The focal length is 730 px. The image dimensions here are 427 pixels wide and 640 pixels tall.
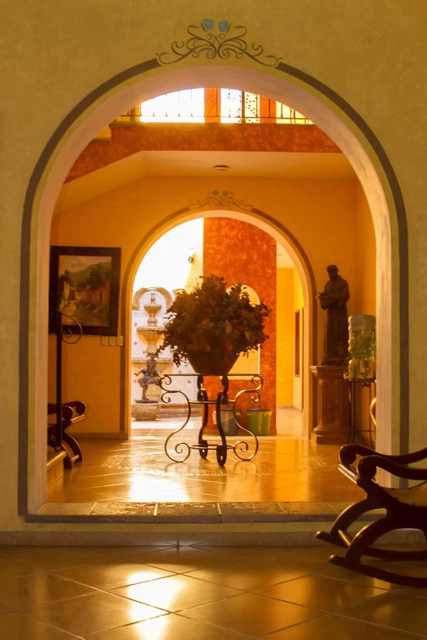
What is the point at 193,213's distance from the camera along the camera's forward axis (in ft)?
30.1

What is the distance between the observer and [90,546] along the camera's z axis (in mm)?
4121

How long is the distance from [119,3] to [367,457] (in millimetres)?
3027

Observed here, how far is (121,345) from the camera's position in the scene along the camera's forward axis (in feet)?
29.1

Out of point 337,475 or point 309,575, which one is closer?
point 309,575

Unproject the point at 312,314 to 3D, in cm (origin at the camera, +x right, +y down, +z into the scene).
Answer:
(124, -7, 906)

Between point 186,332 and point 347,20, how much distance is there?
2.91 metres

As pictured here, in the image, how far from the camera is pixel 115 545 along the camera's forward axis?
13.5 feet

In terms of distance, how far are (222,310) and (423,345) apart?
234 cm

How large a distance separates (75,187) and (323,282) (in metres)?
3.23

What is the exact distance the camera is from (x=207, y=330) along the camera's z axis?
6289 mm

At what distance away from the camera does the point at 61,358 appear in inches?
255

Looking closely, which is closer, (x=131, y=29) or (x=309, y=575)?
(x=309, y=575)

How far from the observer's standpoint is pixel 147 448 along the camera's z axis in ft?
25.1

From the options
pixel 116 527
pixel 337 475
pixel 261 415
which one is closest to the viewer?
pixel 116 527

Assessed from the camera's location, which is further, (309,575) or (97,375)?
(97,375)

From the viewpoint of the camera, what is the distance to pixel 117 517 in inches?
165

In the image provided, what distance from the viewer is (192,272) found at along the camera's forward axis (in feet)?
54.2

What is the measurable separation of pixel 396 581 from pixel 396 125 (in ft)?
8.65

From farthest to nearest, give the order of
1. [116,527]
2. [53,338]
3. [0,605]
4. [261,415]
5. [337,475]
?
[261,415] → [53,338] → [337,475] → [116,527] → [0,605]

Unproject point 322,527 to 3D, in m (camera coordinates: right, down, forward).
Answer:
(0.64, 1.21, 4.23)

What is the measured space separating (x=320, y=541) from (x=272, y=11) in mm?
3183

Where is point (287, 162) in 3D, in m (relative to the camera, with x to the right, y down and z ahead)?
(0.86, -1.83, 8.42)
